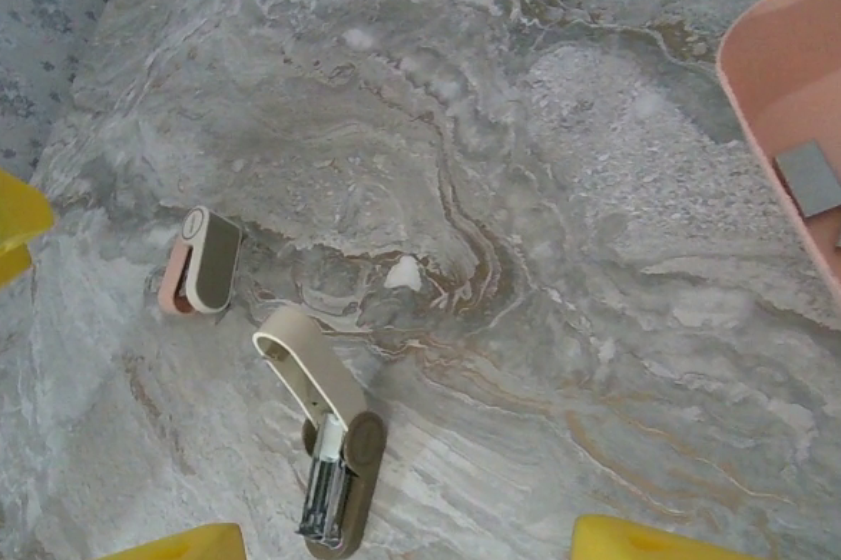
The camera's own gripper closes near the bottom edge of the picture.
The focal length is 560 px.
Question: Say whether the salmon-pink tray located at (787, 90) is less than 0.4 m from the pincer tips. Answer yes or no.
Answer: Yes

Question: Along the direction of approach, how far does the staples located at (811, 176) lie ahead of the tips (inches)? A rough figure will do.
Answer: Close to 5 in.

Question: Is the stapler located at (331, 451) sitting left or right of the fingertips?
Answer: Hmm, left.

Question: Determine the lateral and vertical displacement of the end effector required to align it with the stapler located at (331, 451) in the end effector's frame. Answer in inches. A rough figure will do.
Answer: You'd move 1 in to the left and 3 in down.

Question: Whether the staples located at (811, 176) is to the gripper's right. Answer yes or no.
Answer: Yes

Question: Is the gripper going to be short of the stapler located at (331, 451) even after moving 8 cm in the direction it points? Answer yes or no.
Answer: Yes

